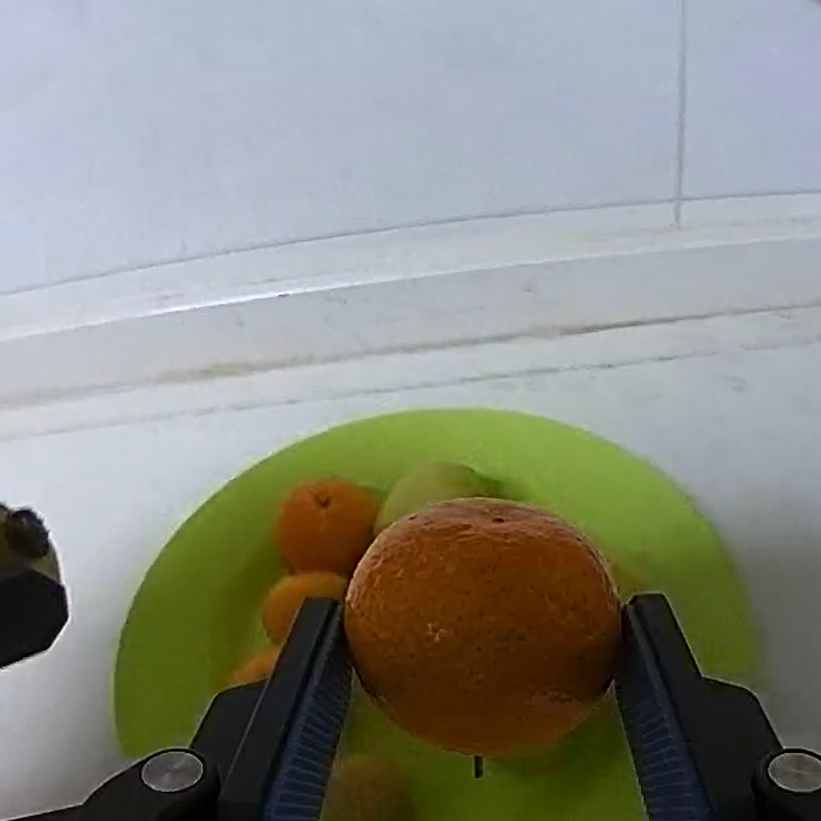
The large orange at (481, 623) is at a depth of 0.106 m.
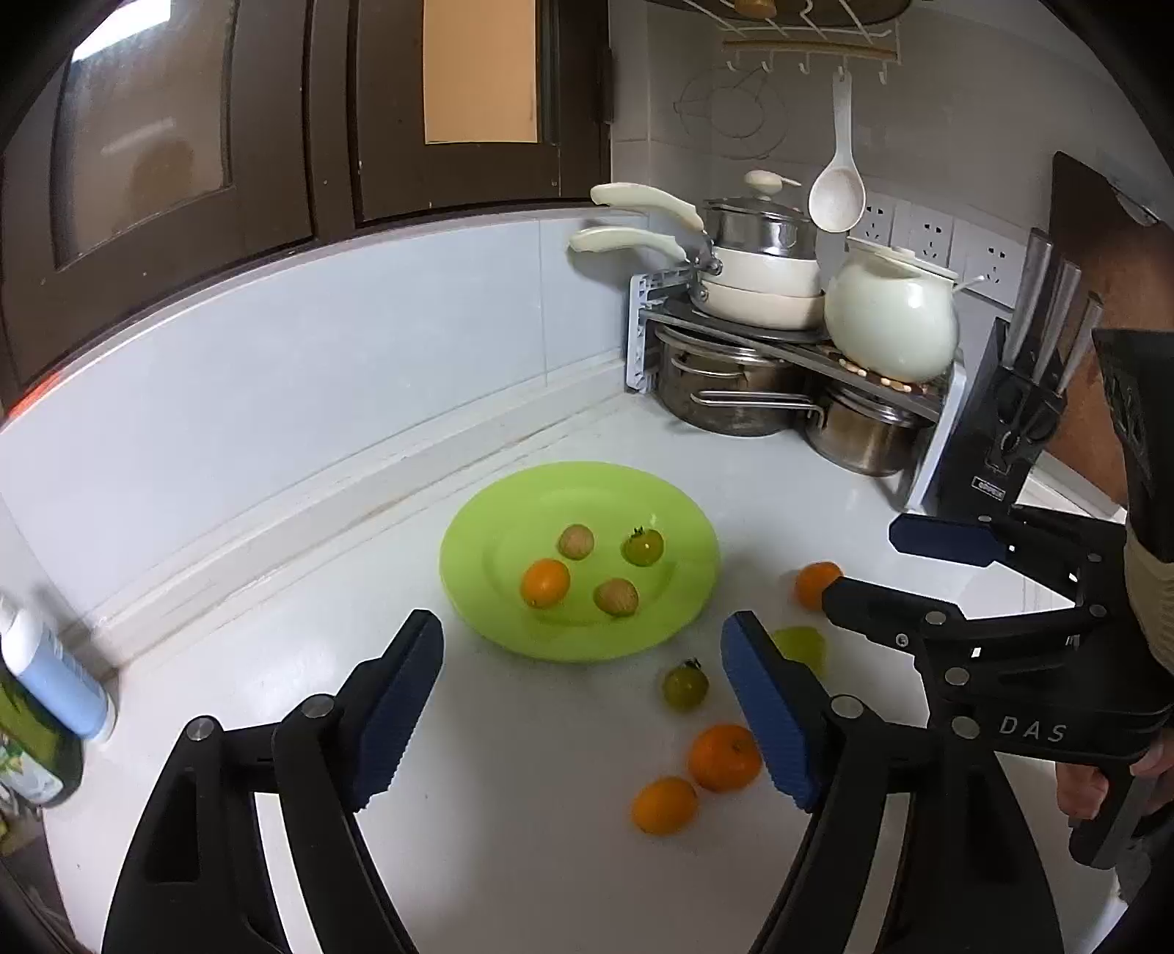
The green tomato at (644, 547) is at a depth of 0.343 m.
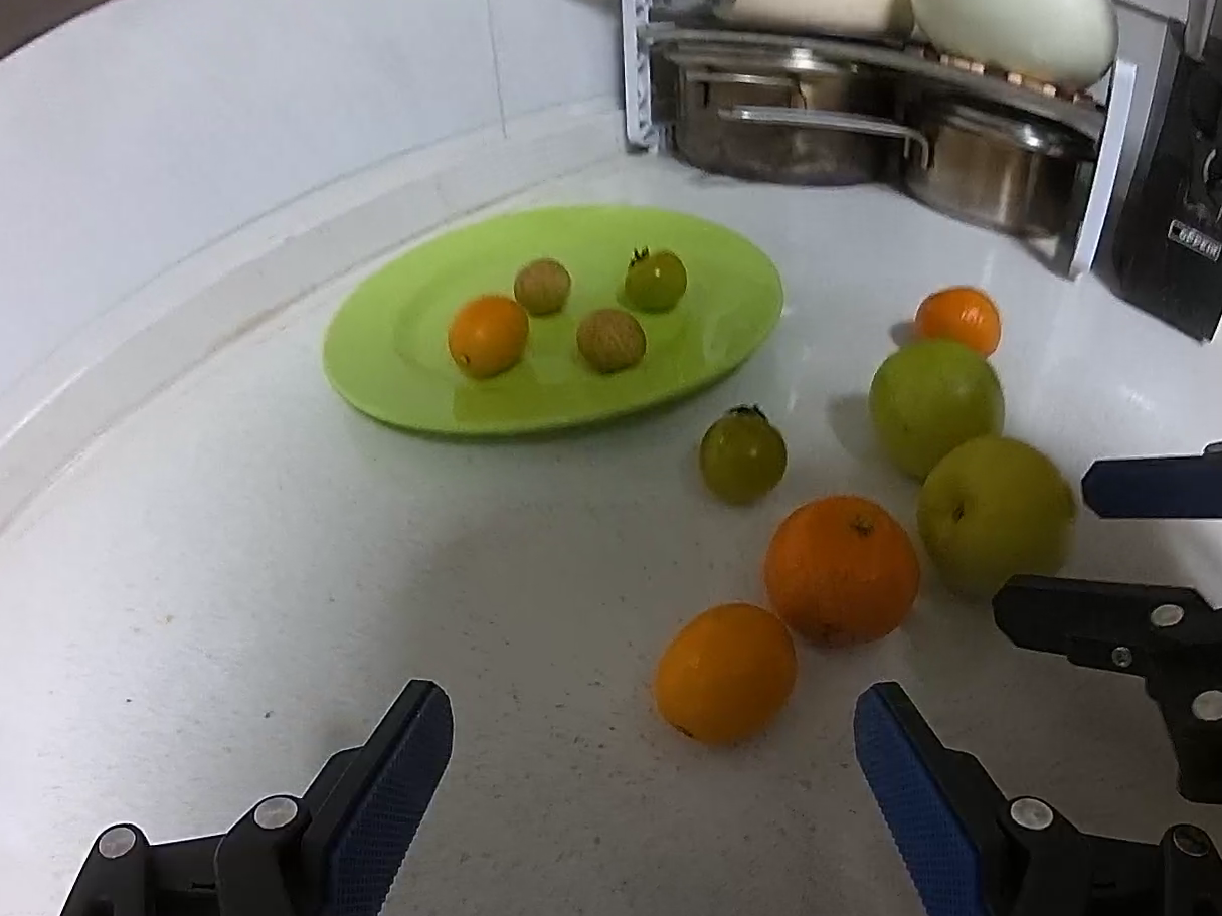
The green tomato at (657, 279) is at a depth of 0.267 m.
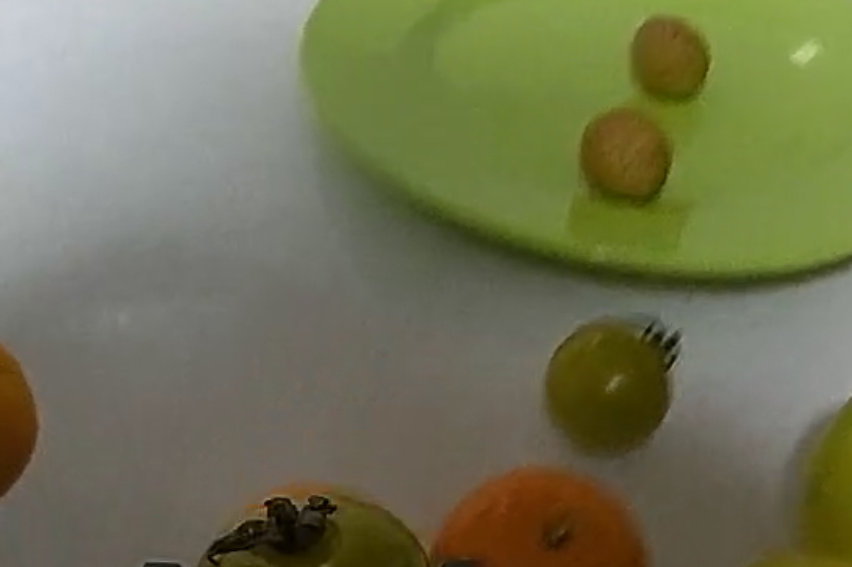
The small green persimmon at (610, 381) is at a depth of 0.201 m.
